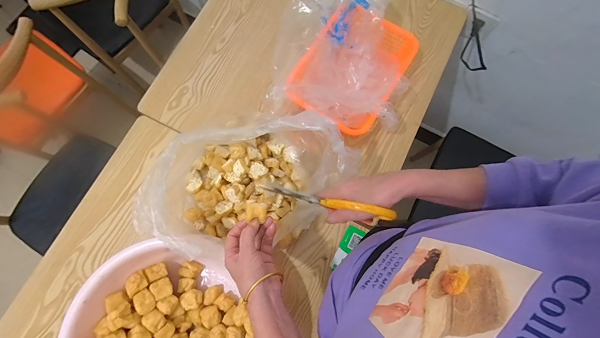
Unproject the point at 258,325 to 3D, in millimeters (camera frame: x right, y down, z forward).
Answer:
(-51, 191, 356)

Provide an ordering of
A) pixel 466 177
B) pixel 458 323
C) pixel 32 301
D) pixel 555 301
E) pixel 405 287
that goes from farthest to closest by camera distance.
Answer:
pixel 32 301
pixel 466 177
pixel 405 287
pixel 458 323
pixel 555 301

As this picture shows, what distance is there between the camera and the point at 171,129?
2.182ft

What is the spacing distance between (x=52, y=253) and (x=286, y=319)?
0.543 m

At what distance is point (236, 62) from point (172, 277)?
48.9 cm

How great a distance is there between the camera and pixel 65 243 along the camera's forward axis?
0.598 meters

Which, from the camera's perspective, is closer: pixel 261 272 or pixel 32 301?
pixel 261 272

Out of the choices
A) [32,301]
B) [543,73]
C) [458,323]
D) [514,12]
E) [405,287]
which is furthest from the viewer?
[543,73]

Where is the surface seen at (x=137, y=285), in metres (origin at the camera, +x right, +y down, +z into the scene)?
(-0.289, 0.207, 0.516)

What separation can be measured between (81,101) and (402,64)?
1.071 metres

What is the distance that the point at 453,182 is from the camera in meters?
0.378

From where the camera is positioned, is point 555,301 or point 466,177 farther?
point 466,177

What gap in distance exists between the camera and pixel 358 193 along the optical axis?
1.350 feet

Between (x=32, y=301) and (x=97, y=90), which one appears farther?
(x=97, y=90)

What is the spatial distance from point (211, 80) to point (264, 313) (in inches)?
21.05

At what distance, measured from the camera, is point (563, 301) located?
185 mm

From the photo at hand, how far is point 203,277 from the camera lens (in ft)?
1.937

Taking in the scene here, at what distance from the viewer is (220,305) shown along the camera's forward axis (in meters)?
0.552

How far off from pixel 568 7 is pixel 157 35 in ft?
5.531

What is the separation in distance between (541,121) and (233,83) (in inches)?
36.25

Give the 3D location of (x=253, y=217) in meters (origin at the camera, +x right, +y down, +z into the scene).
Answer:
(-0.070, 0.071, 0.433)

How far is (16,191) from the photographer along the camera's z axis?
1.437 m

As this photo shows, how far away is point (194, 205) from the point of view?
60.2cm
